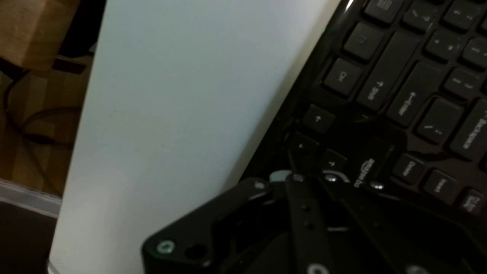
How far should the jaws open to grab the arrow key at 318,118? 0.7 inches
From the image, estimate how long the Shift at 387,72 really is. 1.8 inches
The Shift at 387,72 — how wide is it in reality? 0.6 inches
Compute the depth of the arrow key at 318,118 in camera coordinates. 6.7 inches
